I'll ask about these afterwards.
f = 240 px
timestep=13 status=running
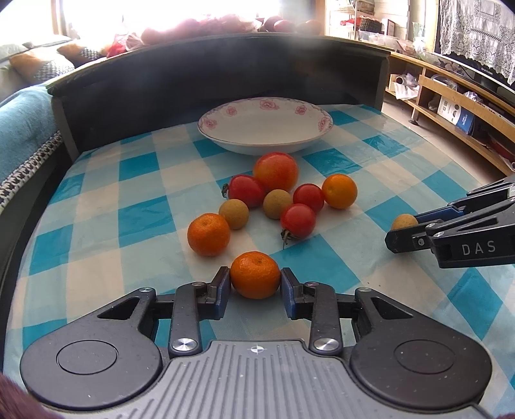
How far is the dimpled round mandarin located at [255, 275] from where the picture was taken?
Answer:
approx. 13.9 centimeters
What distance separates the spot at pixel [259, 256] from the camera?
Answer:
approx. 14.8 centimeters
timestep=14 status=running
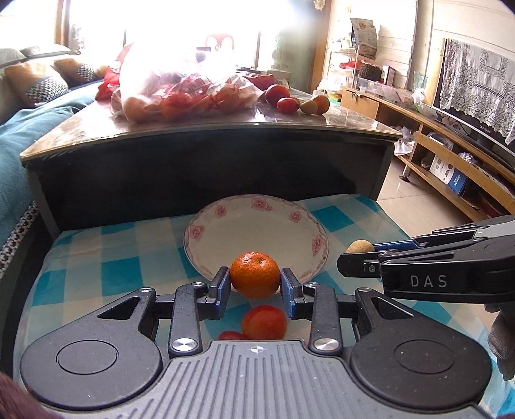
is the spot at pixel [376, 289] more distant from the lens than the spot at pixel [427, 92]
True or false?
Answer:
false
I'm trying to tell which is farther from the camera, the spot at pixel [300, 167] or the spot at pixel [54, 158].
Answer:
the spot at pixel [300, 167]
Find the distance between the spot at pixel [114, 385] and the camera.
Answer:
approx. 3.9 centimeters
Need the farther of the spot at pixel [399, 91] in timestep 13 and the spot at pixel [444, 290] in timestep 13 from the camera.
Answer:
the spot at pixel [399, 91] in timestep 13
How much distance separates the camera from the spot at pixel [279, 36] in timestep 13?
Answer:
approx. 30.0 centimeters
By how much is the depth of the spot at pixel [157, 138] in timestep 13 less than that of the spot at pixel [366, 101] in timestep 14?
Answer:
109.0 centimeters
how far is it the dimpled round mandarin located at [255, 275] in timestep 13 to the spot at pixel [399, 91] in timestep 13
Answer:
approx. 153.2 centimeters
